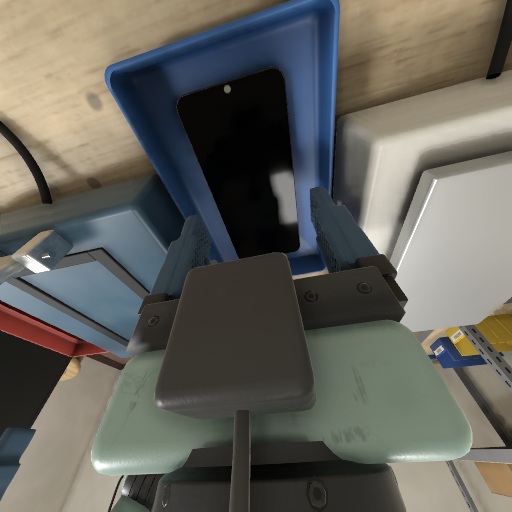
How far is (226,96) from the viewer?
12.7 cm

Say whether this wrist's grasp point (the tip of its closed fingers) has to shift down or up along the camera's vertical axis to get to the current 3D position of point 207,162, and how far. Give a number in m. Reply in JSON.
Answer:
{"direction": "up", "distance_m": 0.043}

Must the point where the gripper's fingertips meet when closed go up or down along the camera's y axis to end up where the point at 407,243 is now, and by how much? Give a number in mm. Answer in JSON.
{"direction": "down", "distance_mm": 23}

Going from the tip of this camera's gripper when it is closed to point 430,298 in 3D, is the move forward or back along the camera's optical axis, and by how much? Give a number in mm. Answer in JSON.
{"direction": "forward", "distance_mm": 20}

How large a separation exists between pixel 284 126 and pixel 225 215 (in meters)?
0.089

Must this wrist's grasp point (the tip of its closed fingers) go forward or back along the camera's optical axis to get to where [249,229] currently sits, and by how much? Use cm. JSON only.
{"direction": "forward", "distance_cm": 4.7}

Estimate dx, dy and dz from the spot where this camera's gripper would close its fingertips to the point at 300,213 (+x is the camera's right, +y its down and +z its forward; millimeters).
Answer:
(45, -12, 42)

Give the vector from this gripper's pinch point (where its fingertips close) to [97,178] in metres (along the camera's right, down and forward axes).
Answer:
(-0.137, -0.036, 0.013)

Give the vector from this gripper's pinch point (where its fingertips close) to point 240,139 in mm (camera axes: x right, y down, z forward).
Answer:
(-12, -55, -11)

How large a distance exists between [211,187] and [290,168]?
0.069 meters

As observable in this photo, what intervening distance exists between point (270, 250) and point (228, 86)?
0.482ft

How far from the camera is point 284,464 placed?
0.039 meters

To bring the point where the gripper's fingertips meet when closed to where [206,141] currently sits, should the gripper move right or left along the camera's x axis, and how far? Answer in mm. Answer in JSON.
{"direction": "left", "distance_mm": 37}

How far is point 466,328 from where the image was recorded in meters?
0.850

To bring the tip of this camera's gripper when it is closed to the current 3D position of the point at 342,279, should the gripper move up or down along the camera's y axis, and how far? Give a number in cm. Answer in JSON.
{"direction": "down", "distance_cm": 4.0}

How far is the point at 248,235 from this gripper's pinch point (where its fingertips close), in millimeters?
54

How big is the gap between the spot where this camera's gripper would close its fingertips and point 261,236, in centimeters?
5.6

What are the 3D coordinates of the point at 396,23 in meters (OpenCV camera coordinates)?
(0.082, -0.135, 0.113)

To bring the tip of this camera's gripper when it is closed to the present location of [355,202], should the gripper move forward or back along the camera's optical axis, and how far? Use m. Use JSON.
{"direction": "back", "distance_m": 0.022}

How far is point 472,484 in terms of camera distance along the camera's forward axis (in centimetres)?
155.1
